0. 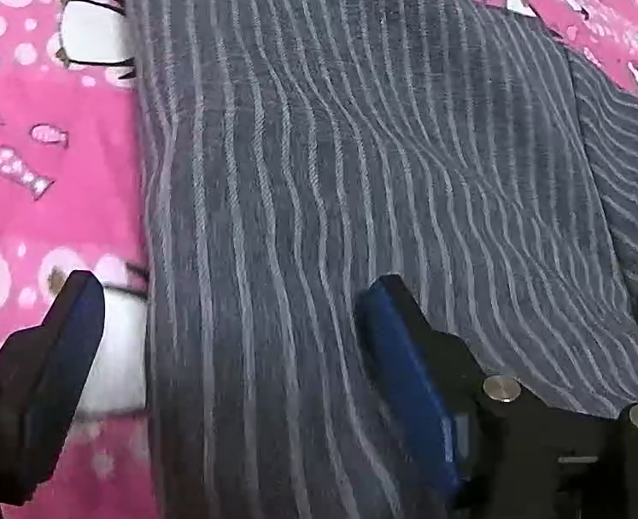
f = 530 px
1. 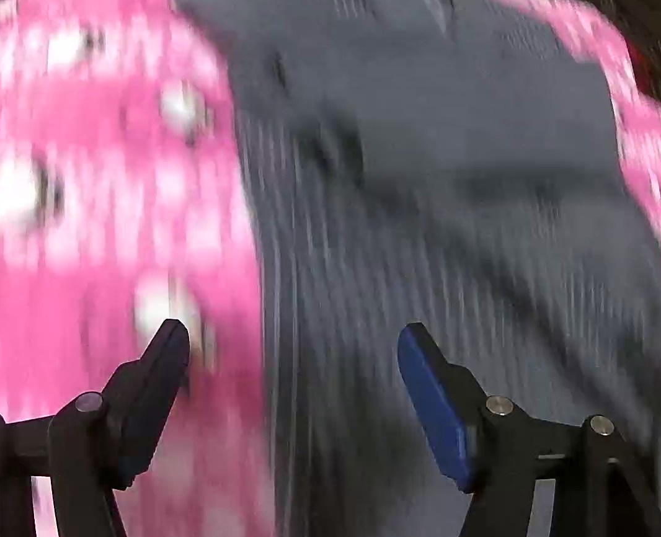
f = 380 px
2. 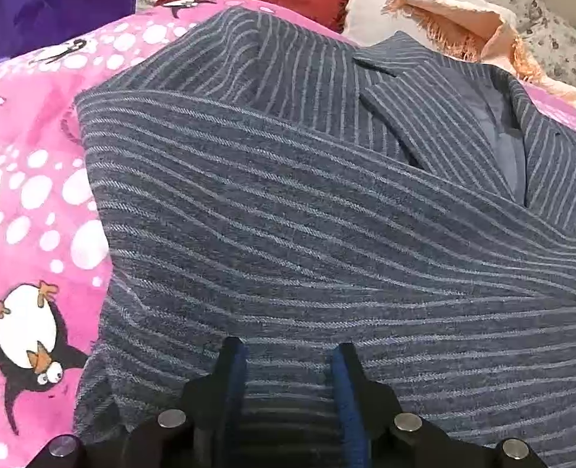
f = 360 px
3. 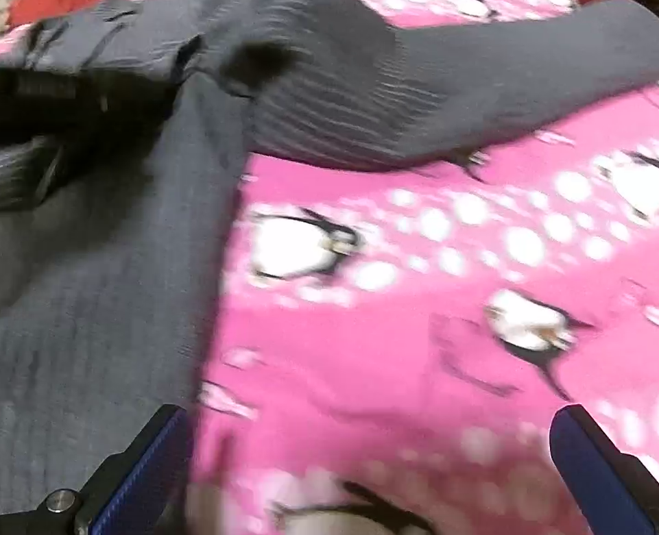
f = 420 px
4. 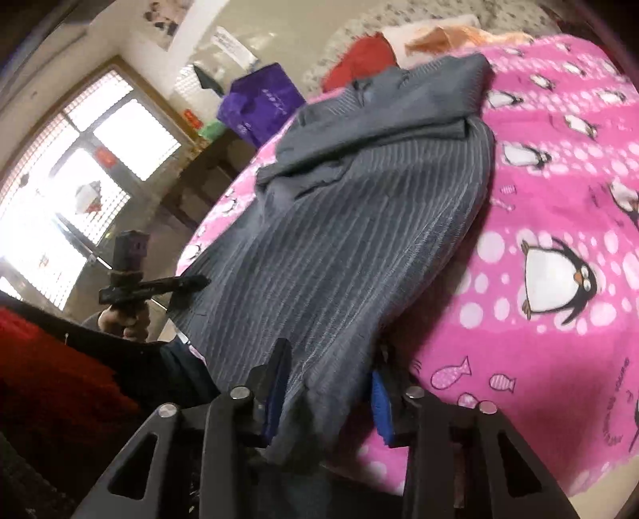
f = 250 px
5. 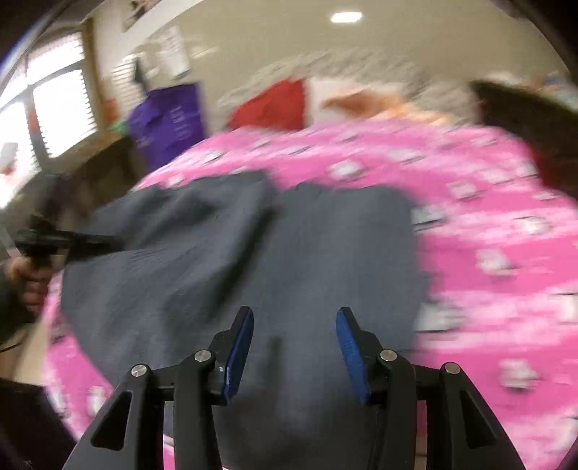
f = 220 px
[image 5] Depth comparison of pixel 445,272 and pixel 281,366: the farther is pixel 445,272.
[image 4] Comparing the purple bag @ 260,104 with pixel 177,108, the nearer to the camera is the purple bag @ 260,104.
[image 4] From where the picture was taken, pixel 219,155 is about 1850 mm away.
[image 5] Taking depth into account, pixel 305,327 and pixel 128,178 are 2699 mm apart.
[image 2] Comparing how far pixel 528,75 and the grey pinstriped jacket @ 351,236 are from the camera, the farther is pixel 528,75.
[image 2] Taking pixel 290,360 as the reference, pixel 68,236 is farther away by 21 mm.
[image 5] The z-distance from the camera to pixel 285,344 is 140 mm.
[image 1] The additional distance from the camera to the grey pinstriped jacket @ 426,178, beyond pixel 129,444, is 147 mm.
